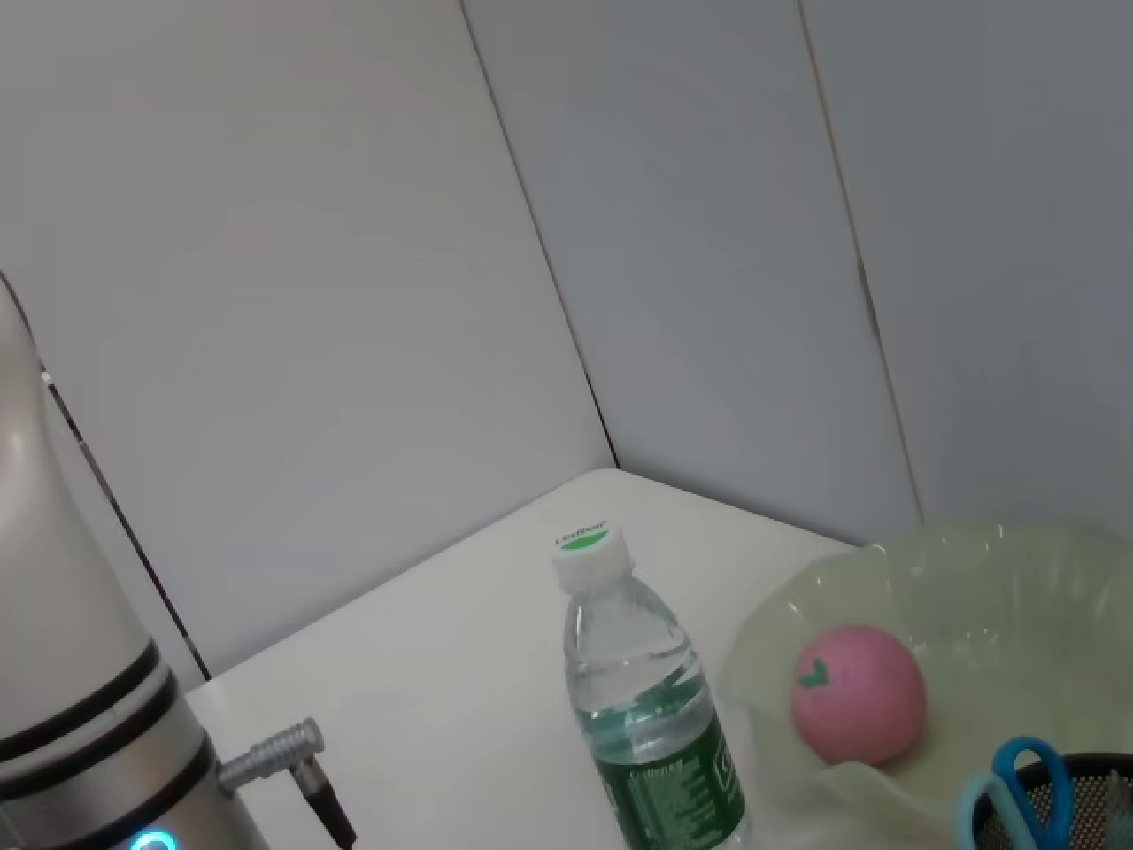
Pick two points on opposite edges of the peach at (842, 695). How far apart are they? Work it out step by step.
Physical size: about 6.2 cm
Edge pixels: (793, 695), (926, 695)
Apparent size = 926 - 793 = 133 px
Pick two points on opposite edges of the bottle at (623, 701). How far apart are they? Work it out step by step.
Physical size: about 5.8 cm
Edge pixels: (576, 717), (704, 674)
Apparent size = sqrt((704 - 576)^2 + (717 - 674)^2) = 135 px
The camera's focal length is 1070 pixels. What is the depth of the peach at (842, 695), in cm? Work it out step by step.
Distance = focal length * physical size / apparent size = 1070 * 6.2 / 133 = 49.9 cm
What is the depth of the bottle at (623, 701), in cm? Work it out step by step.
Distance = focal length * physical size / apparent size = 1070 * 5.8 / 135 = 46.0 cm
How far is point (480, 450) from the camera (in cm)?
94.5
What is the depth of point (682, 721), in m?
0.457
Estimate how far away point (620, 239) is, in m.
0.816
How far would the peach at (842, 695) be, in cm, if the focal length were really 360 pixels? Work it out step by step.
Distance = focal length * physical size / apparent size = 360 * 6.2 / 133 = 16.8 cm
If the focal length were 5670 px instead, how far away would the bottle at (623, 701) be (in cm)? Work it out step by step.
Distance = focal length * physical size / apparent size = 5670 * 5.8 / 135 = 243.6 cm
